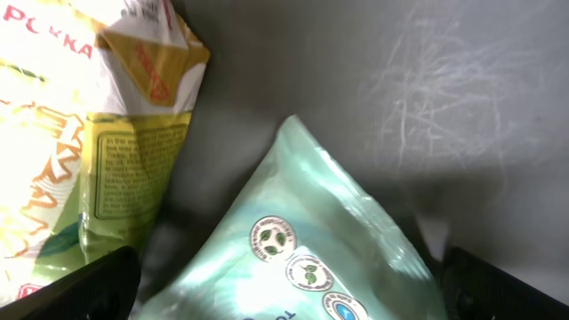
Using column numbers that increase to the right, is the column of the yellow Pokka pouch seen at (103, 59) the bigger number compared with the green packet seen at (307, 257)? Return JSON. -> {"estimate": "no"}
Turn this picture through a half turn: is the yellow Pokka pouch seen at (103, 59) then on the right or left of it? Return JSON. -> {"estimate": "right"}
